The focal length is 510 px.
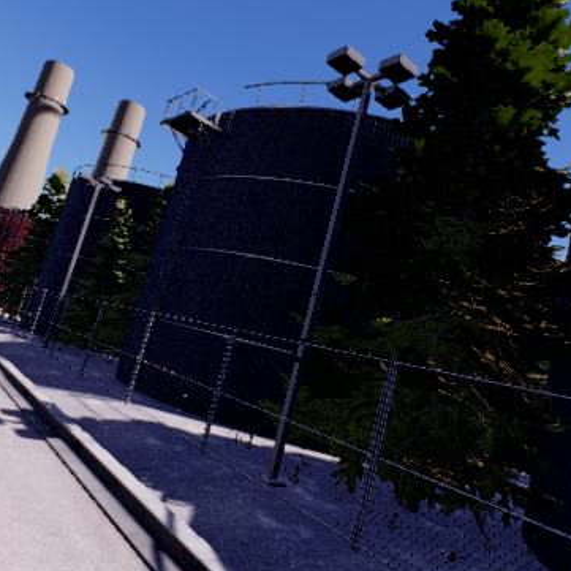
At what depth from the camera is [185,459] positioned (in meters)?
11.5

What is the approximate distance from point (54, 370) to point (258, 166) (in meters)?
11.7

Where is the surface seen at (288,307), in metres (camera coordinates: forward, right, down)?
(17.97, 0.07, 0.75)

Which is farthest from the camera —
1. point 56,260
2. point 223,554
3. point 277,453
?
point 56,260

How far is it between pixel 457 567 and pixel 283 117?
631 inches

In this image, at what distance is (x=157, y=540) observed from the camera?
6724 mm

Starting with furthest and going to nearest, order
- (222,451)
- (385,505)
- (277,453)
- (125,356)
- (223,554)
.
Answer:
(125,356), (222,451), (385,505), (277,453), (223,554)

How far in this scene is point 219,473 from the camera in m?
10.9

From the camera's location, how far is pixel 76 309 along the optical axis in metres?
32.2

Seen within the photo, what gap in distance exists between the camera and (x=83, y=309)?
3132 cm

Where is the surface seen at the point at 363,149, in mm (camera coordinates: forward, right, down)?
(18723, 2835, -5081)

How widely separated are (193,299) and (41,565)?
14354 mm

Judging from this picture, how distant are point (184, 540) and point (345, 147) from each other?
1533cm

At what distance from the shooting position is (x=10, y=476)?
7718mm

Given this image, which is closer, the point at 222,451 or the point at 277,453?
the point at 277,453

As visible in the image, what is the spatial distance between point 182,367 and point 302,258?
239 inches

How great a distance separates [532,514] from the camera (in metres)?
11.9

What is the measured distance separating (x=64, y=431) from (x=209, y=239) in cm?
1064

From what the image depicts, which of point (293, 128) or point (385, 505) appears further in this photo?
point (293, 128)

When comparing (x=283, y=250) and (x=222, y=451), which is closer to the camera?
(x=222, y=451)

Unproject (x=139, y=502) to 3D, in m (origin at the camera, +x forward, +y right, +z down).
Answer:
(7.41, -2.14, 3.14)

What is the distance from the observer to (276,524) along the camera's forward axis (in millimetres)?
8528

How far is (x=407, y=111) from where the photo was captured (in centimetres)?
1316
